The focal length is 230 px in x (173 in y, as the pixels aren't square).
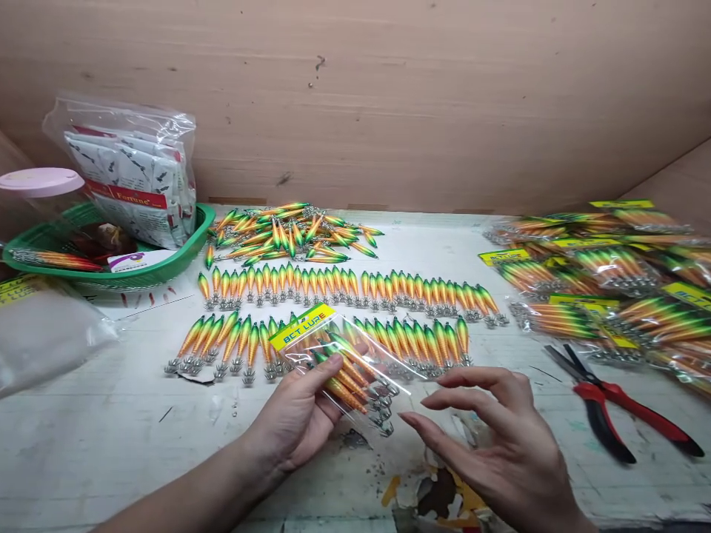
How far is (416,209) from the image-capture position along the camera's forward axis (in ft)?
1.910

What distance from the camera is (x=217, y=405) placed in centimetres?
24.6

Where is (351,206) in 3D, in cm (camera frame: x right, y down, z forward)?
(-1.5, -18.2, 54.0)

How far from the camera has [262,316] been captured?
0.341 m

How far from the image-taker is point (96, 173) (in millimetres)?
281

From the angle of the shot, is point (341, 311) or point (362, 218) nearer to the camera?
point (341, 311)

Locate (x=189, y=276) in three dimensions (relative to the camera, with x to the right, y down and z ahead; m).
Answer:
(-0.305, 0.024, 0.374)

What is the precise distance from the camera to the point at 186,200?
1.170 ft

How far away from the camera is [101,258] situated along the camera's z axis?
354 millimetres

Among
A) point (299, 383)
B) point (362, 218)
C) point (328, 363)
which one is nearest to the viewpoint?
point (299, 383)

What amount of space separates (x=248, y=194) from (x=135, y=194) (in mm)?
199

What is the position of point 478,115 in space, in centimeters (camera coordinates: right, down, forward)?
(17.9, -30.6, 40.4)

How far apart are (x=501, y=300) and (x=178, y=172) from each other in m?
0.610

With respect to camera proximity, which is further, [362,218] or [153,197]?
[362,218]

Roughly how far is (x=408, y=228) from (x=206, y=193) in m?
0.481

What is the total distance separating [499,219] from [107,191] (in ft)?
2.674

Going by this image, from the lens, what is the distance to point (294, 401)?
194 mm

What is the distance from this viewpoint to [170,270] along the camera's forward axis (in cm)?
33.1

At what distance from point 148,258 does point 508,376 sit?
0.521 meters

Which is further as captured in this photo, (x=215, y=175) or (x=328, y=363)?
(x=215, y=175)

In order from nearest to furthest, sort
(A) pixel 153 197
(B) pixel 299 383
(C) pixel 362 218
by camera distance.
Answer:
(B) pixel 299 383, (A) pixel 153 197, (C) pixel 362 218

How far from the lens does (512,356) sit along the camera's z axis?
1.302 feet

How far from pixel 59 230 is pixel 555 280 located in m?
0.867
